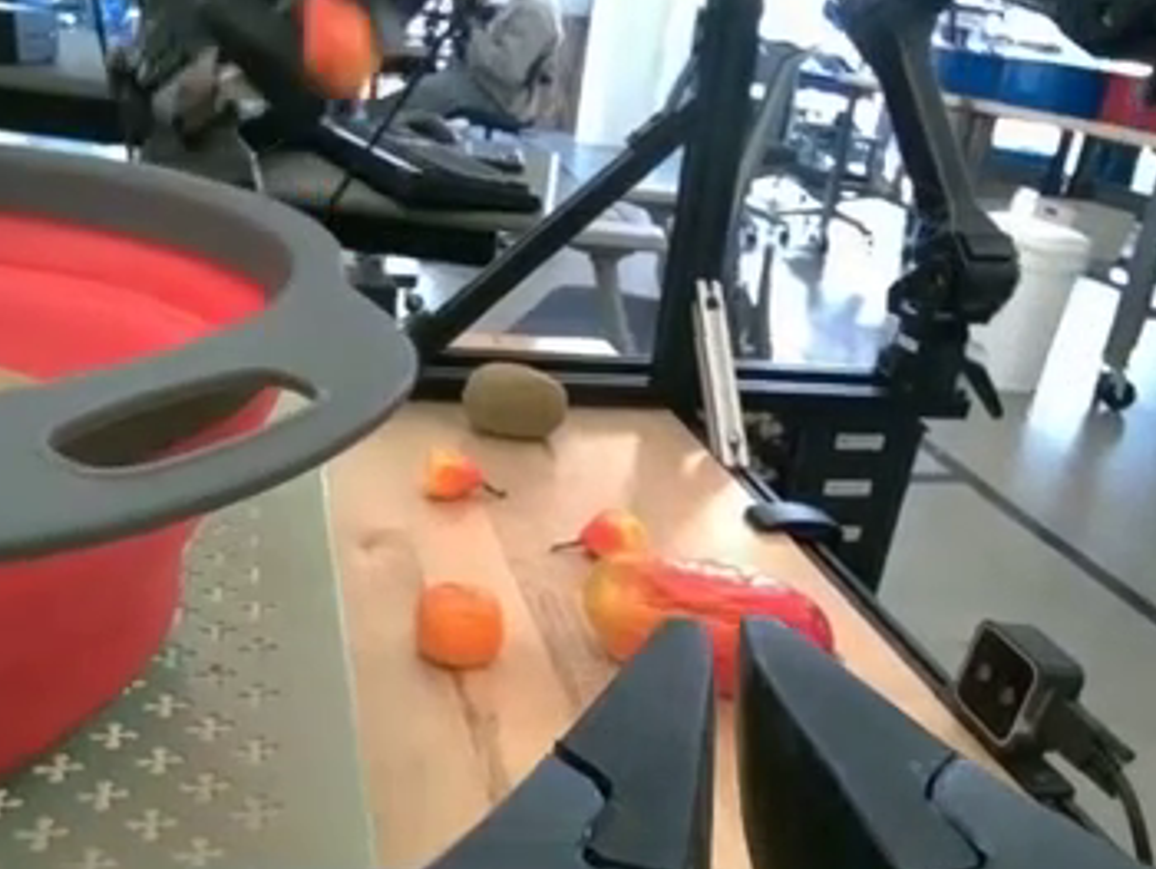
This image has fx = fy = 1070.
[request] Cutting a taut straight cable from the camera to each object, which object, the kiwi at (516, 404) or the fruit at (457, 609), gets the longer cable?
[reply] the kiwi
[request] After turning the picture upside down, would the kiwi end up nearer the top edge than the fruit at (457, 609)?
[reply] no
